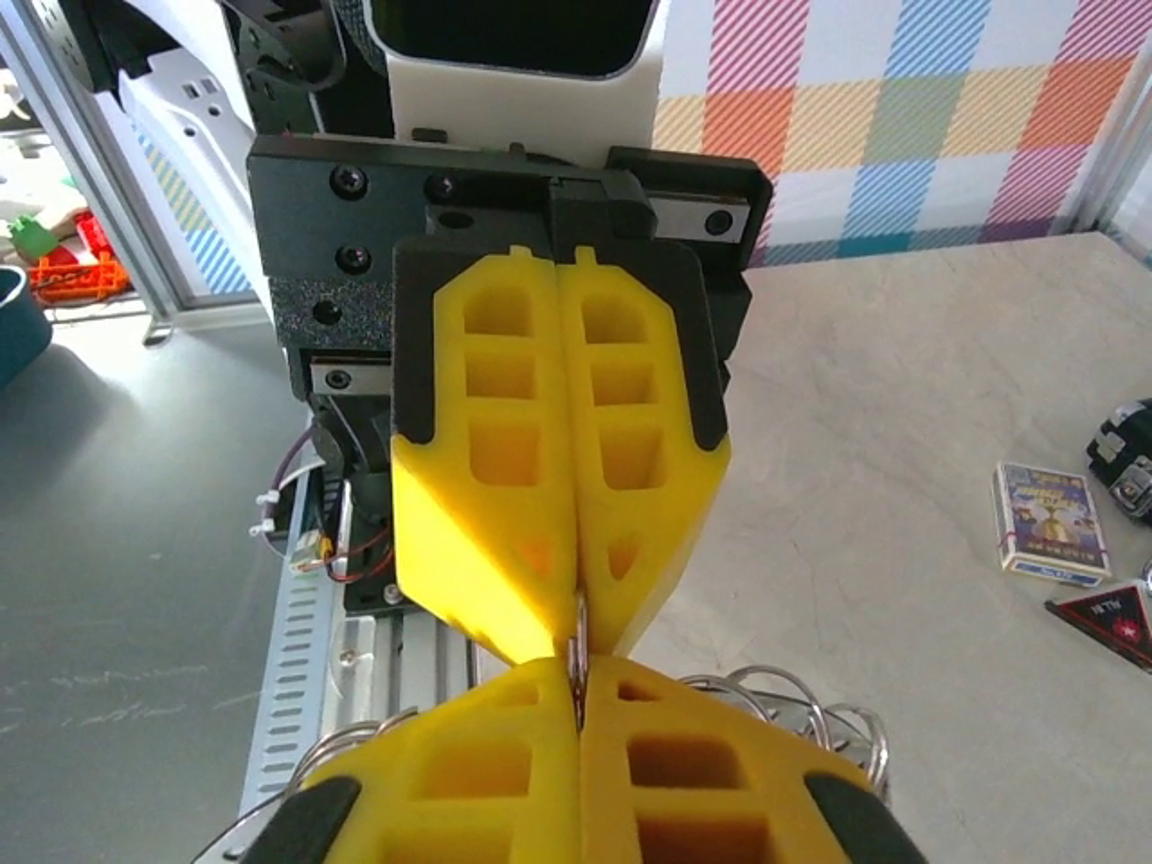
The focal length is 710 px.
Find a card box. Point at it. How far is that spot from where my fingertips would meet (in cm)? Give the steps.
Where the fingertips would meet: pixel (578, 701), depth: about 9.3 cm
Card box: pixel (1048, 522), depth: about 48.4 cm
Forward = object depth - fingertip depth = 48.4 - 9.3 = 39.1 cm
Right of the fingertips: about 33.1 cm
Down from the fingertips: about 2.6 cm
Total distance = sqrt(forward^2 + right^2 + down^2) = sqrt(39.1^2 + 33.1^2 + 2.6^2) = 51.3 cm
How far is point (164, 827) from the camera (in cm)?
38.9
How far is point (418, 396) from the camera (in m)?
0.099
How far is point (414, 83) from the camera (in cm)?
13.0
